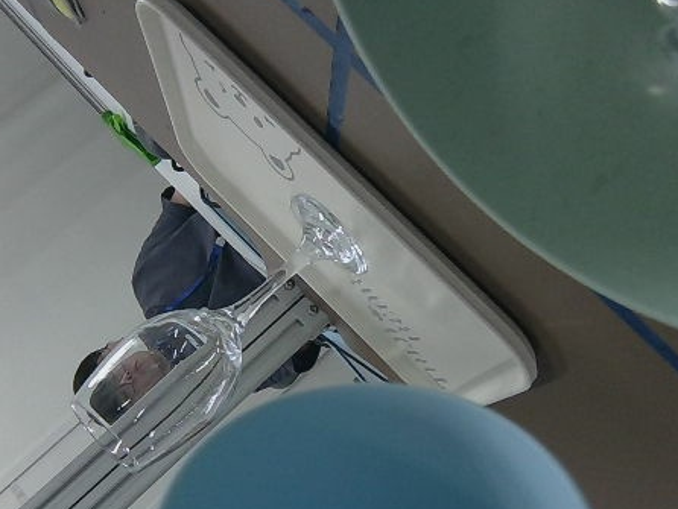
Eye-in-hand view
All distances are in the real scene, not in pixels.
Q: How much is the distance from the spot at 31,275 to the spot at 358,195?
A: 250.8 centimetres.
Q: Is it the case that the spot at 373,110 is closer to the camera than the spot at 558,398?
A: Yes.
Q: please estimate depth for the spot at 541,271
A: 30.1 centimetres.
Q: Report the depth value at the spot at 554,6.
A: 16.9 centimetres.
Q: What depth does the camera see the spot at 358,195 at?
A: 36.6 centimetres.
Q: From this vantage point, how far off is the spot at 248,424?
A: 18.2 centimetres.
Q: Check whether the distance from the camera to the spot at 31,275 is below 150 centimetres.
A: No.
Q: dist the spot at 541,271 to the spot at 558,398?
A: 11.2 centimetres.
